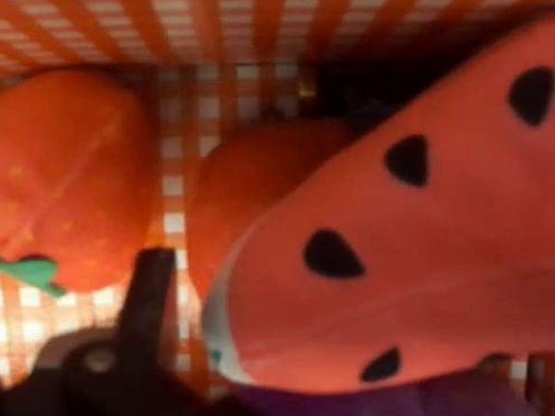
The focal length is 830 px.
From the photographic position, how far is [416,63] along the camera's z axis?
0.644 feet

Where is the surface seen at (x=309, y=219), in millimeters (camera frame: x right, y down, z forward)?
(5, 2, 129)

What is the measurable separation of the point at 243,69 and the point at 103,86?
0.039 metres

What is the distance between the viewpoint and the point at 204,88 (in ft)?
0.705

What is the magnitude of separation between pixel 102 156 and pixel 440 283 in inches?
3.64

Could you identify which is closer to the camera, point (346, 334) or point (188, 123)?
point (346, 334)

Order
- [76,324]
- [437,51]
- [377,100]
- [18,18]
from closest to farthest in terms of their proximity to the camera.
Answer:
[18,18] → [437,51] → [377,100] → [76,324]

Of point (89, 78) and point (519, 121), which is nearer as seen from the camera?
point (519, 121)

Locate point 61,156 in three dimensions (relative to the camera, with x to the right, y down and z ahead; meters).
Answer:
(-0.048, -0.012, 0.182)

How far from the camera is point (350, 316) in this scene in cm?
12.5

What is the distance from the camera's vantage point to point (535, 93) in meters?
0.113

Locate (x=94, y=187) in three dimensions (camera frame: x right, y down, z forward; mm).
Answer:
(-41, -5, 182)

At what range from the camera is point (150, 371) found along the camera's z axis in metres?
0.114

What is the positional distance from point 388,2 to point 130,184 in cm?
8.6

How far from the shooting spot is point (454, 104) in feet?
0.399

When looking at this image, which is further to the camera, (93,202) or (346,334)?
(93,202)

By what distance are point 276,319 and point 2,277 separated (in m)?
0.134

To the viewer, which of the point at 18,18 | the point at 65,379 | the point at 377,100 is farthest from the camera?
the point at 377,100

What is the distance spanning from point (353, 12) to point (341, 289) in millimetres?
44

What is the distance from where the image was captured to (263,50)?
18.3 cm

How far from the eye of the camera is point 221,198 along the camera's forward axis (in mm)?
186

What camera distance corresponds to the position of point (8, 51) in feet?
0.544

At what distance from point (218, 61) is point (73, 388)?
0.111 meters
